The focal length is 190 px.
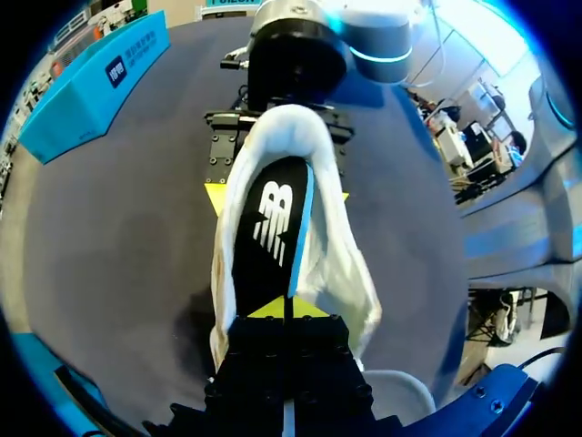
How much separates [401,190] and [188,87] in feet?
1.25

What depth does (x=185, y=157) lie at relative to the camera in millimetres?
200

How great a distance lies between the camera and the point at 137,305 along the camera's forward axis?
0.14 metres

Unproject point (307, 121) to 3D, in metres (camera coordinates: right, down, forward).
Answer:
(0.010, -0.055, 0.093)

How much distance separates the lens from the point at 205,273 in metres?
0.17

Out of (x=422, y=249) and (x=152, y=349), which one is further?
(x=422, y=249)

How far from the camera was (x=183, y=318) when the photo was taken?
6.07 inches

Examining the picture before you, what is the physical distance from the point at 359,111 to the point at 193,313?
1.226ft

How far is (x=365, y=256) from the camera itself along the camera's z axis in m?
0.21

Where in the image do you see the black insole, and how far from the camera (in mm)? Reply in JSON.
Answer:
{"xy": [269, 227], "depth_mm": 113}

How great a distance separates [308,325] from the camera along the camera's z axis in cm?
8.2

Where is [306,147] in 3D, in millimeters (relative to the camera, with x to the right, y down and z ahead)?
(10, -44, 106)

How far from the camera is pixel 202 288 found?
0.17 metres

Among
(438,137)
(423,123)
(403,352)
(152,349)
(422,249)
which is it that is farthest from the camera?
(438,137)

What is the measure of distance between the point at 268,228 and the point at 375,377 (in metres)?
0.21

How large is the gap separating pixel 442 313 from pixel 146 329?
0.40 meters

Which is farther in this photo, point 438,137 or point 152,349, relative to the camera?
point 438,137

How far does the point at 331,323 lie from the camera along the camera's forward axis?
81 mm

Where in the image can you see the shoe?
(343, 268)
